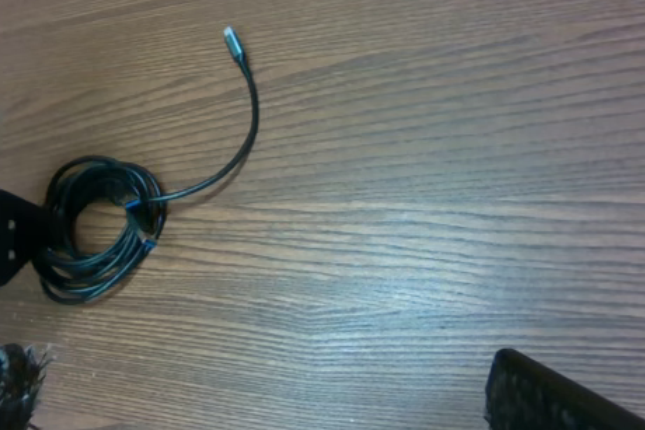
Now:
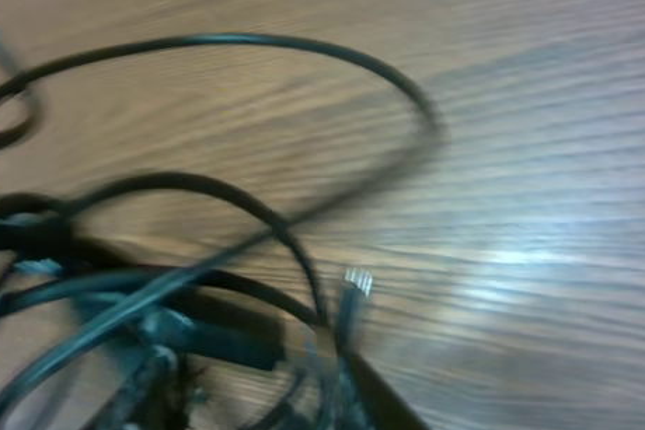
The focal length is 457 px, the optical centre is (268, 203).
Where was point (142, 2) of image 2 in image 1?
[56, 11]
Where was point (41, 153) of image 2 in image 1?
out of view
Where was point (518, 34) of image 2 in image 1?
[345, 47]
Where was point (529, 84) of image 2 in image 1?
[351, 82]
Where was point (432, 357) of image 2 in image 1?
[275, 288]
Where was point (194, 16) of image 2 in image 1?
[101, 24]
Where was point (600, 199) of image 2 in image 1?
[394, 162]
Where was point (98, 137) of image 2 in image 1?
[5, 125]
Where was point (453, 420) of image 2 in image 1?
[289, 336]
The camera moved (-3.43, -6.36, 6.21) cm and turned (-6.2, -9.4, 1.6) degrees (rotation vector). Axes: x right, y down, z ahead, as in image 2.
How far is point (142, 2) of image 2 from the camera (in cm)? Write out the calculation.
In image 1: (56, 11)
Lens distortion: small
Without the rotation = (56, 11) rotated by (6.2, 9.4, -1.6) degrees = (128, -31)
Parallax in y = -31 - 2 = -33 px
Pixels from centre = -31 - 203 = -234 px
Depth = (focal length * move down - pixels from centre * move ahead) / parallax = (457 * (-6.36) - (-234) * 6.21) / (-33) = (-2906.52 - (-1453.14)) / (-33) = -1453.38 / (-33) = 44.0 cm
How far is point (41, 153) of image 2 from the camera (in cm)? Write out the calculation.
In image 1: out of view, so can't triangulate
Depth by eye: about 46.3 cm
